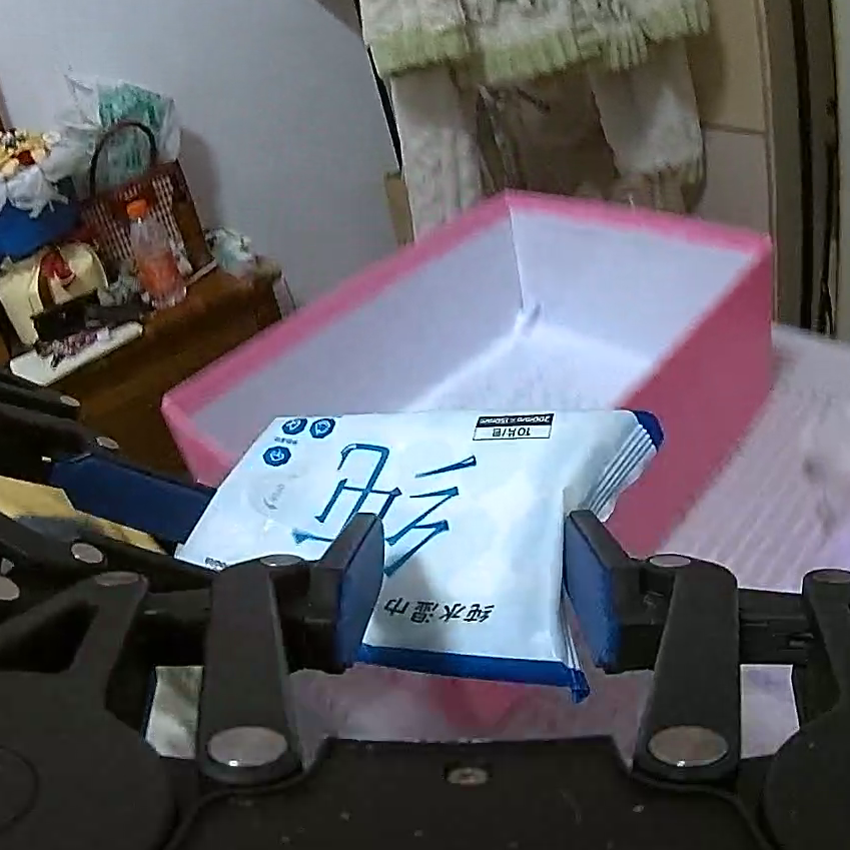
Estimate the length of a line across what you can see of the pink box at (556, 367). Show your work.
Real span ≈ 28.9 cm
Endpoints: (281, 322), (763, 402)
Span in the image = √((763 − 281)² + (402 − 322)²) = 489 px
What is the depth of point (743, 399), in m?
0.413
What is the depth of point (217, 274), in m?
1.185
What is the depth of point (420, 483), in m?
0.176
